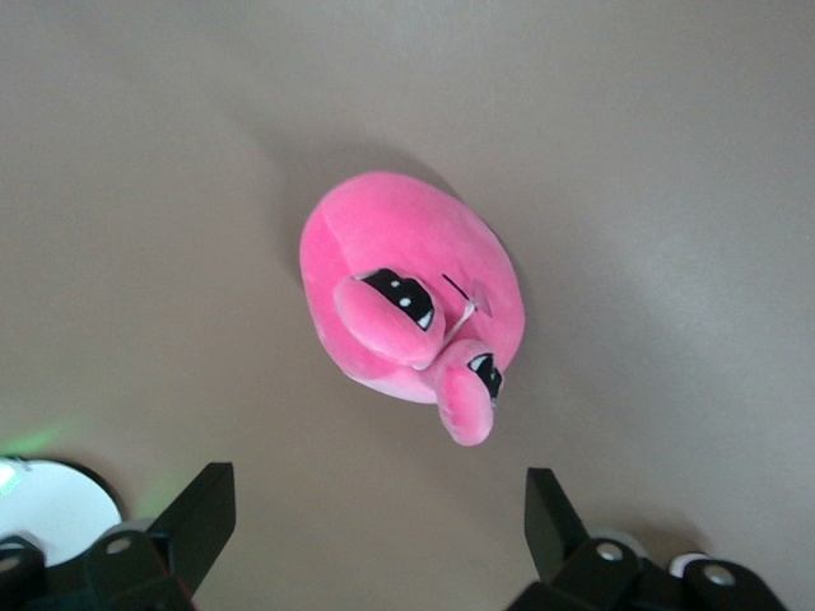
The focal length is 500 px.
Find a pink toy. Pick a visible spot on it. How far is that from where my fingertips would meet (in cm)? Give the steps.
Where the fingertips would meet: pixel (380, 497), depth ≈ 16.4 cm
Pink toy: pixel (411, 283), depth ≈ 27.5 cm
Ahead = object depth − fingertip depth = 27.5 − 16.4 = 11.1 cm
Right of the fingertips ≈ 1.1 cm
Down from the fingertips ≈ -7.8 cm
Total distance = √(ahead² + right² + down²) = √(11.1² + 1.1² + (-7.8)²) = 13.6 cm
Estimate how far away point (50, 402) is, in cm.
53.4
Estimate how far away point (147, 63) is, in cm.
38.2
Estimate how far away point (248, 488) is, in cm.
55.1
